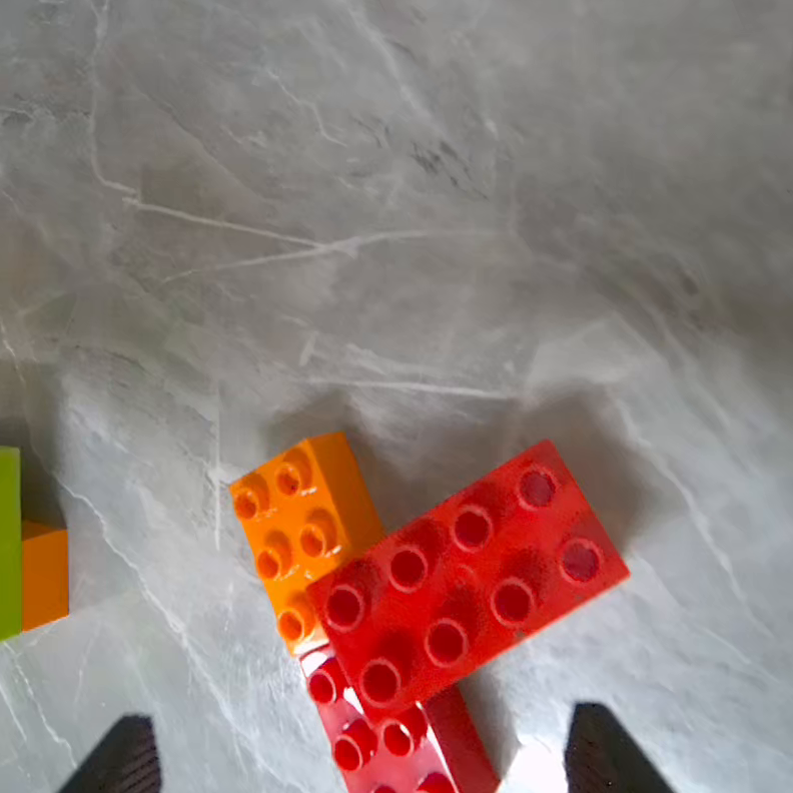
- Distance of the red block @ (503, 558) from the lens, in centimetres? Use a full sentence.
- The red block @ (503, 558) appears at a camera distance of 14.8 cm.
